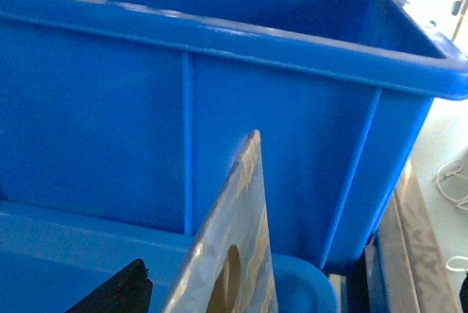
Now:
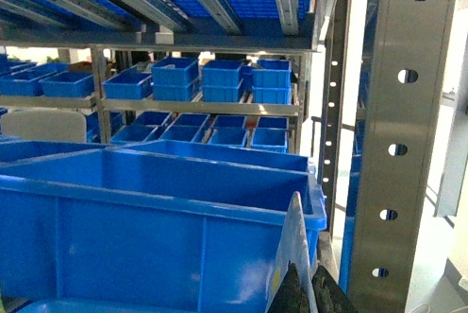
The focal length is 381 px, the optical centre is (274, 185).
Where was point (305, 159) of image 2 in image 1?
out of view
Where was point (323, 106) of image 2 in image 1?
out of view
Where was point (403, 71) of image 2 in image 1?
out of view
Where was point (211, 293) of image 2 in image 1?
[209, 199]
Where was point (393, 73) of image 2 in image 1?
out of view
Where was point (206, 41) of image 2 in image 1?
out of view
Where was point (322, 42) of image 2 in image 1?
out of view
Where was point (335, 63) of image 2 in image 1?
out of view
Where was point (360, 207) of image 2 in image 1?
out of view
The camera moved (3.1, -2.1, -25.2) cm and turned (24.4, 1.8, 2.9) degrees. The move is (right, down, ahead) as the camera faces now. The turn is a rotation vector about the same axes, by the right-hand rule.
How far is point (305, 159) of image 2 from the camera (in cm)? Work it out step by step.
Match in image 1: out of view, so can't triangulate
Depth by eye ≈ 101.4 cm
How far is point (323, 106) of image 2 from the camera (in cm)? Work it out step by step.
Match in image 1: out of view, so can't triangulate
Depth by eye ≈ 94.1 cm
